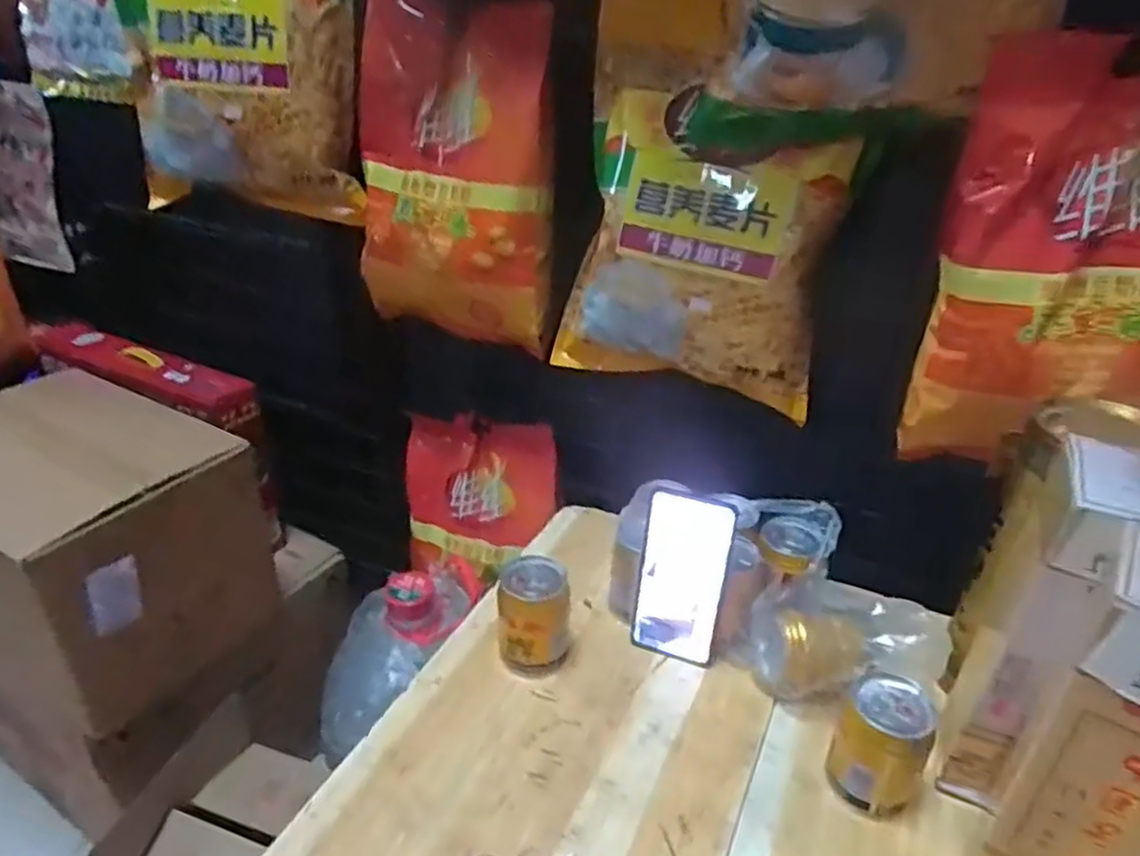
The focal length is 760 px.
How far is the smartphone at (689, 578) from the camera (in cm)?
68.2
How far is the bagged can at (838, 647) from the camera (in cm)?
65.1
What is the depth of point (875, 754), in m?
0.540
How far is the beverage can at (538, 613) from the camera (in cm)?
68.1
